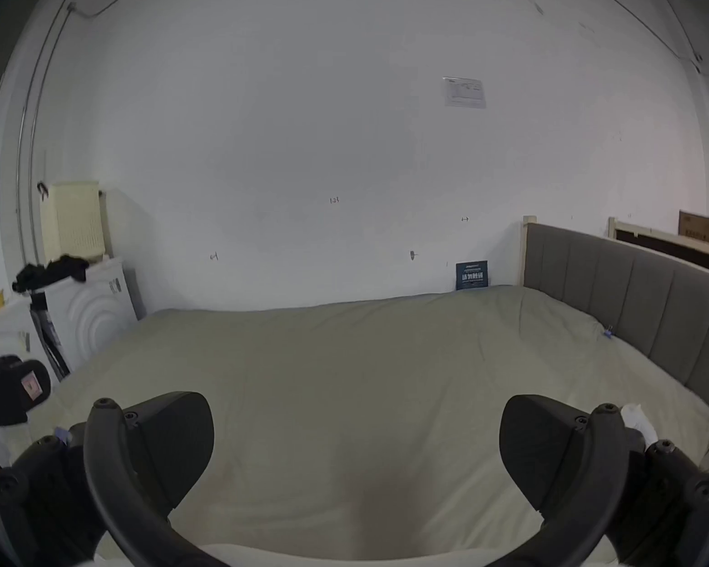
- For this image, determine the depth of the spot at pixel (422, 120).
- about 99.8 cm
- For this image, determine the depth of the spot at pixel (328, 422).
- about 50.7 cm
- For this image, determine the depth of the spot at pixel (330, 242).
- about 116.6 cm
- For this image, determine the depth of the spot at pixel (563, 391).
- about 44.8 cm
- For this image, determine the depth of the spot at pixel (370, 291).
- about 123.2 cm
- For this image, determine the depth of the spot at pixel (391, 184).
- about 109.0 cm
